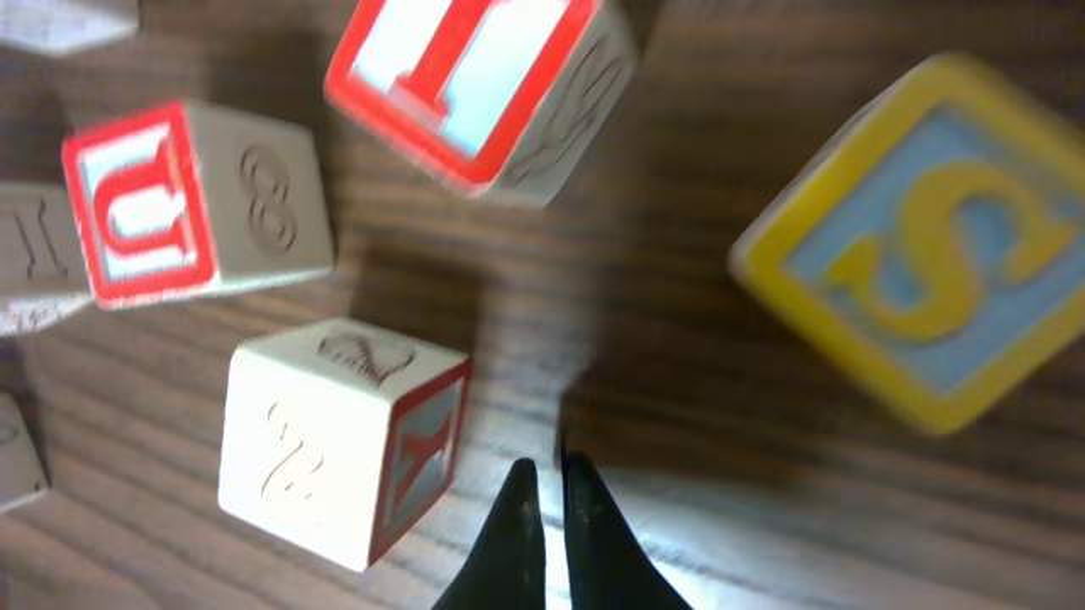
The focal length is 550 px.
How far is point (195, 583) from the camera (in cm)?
14.1
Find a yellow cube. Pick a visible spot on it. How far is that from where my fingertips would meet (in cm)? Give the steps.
Where the fingertips would meet: pixel (535, 504), depth ≈ 9.5 cm
Yellow cube: pixel (909, 255), depth ≈ 5.8 cm
Ahead = object depth - fingertip depth = 5.8 - 9.5 = -3.7 cm
Right of the fingertips ≈ 4.0 cm
Down from the fingertips ≈ -4.0 cm
Distance = √(ahead² + right² + down²) = √((-3.7)² + 4.0² + (-4.0)²) = 6.8 cm
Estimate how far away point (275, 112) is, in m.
0.116
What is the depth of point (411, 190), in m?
0.109
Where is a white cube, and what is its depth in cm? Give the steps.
Pixel: (194, 177)
Edge pixels: (179, 101), (214, 293)
Size in pixels = √((214 - 179)² + (293 - 101)²) = 195 px
Physical size ≈ 3.1 cm
Distance = focal length · physical size / size in pixels = 550 · 3.1 / 195 = 8.7 cm
